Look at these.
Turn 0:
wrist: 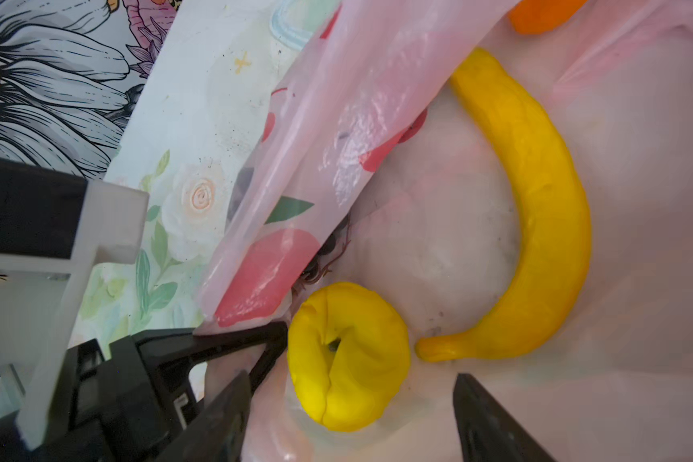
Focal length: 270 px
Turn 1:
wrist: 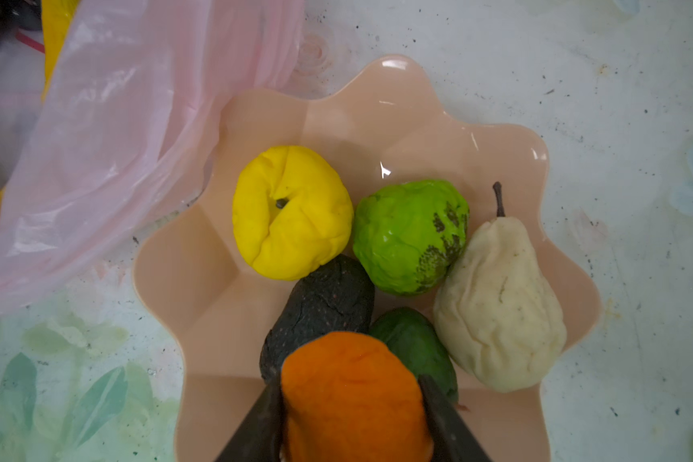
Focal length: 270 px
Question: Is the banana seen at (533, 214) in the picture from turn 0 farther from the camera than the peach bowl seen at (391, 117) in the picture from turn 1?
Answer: No.

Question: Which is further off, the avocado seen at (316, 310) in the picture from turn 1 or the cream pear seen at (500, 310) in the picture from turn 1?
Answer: avocado

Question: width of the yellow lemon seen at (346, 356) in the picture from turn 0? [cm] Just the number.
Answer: 6.4

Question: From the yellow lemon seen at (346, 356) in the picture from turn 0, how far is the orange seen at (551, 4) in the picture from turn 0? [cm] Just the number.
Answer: 20.4

